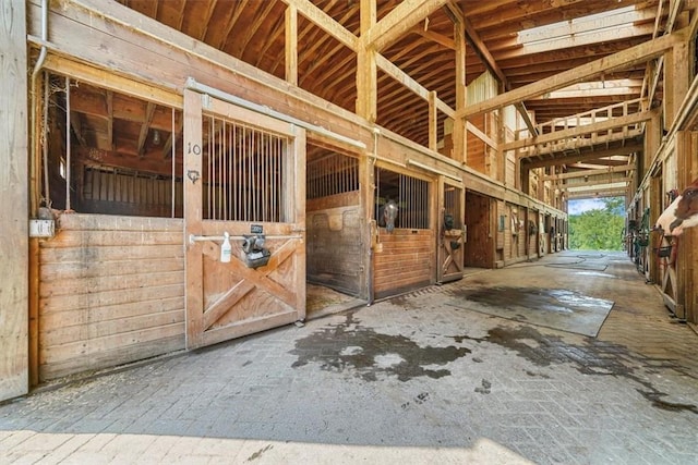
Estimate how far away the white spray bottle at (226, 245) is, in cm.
257.0
